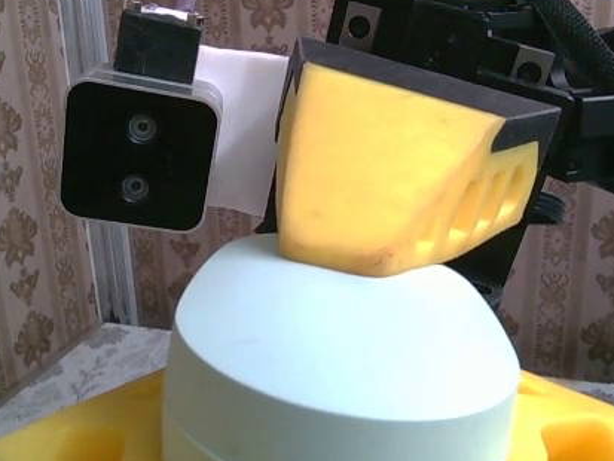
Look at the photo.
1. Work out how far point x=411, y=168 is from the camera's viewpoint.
7.8 cm, roughly.
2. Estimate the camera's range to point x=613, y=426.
That's 7.7 cm.
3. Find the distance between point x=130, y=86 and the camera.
15.4 cm from the camera.
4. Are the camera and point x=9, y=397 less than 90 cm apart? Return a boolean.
True
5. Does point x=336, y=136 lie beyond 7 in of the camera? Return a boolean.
False
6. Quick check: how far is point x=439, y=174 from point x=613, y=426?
Around 4.0 cm.
